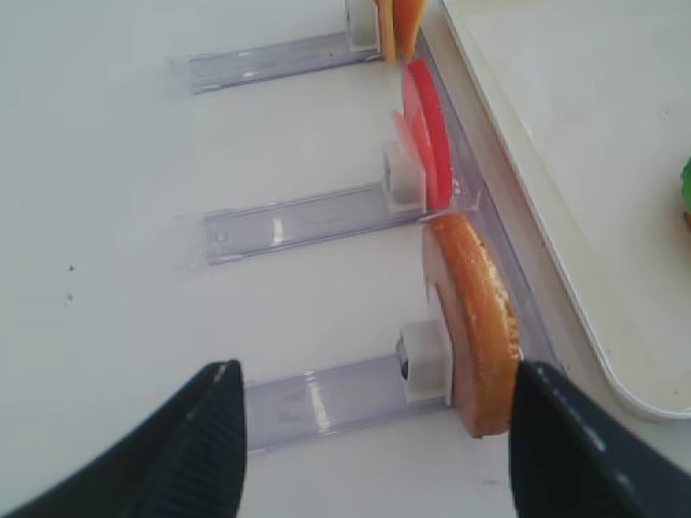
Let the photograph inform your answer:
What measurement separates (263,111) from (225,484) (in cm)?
37.4

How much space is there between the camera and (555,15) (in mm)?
483

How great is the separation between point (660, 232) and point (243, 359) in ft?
0.78

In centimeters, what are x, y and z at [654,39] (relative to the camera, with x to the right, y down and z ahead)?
(21.5, -15.3, 45.7)

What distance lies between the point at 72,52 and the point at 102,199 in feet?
0.51

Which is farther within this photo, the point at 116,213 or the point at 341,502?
the point at 116,213

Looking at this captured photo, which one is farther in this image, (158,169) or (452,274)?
(158,169)

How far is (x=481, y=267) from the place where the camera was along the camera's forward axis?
0.837 ft

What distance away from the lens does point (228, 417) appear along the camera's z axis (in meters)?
0.11

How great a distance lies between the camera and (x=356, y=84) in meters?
0.46

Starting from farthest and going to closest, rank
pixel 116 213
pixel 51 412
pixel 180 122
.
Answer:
1. pixel 180 122
2. pixel 116 213
3. pixel 51 412

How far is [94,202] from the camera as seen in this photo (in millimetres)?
422

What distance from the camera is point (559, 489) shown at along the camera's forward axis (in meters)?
0.09

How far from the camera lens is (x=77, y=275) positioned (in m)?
0.39

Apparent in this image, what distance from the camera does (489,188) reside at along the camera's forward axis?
15.76 inches

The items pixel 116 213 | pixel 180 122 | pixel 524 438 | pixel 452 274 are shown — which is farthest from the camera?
pixel 180 122

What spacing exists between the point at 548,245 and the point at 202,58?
0.29 meters

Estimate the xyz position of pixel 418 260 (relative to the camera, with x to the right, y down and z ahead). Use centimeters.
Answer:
(4.1, 0.1, 37.8)

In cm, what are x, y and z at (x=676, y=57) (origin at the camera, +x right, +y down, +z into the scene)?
(22.4, -13.6, 44.5)

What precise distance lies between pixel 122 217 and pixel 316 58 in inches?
7.02

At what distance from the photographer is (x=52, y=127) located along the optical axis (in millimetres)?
463

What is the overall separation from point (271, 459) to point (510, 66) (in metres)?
0.30
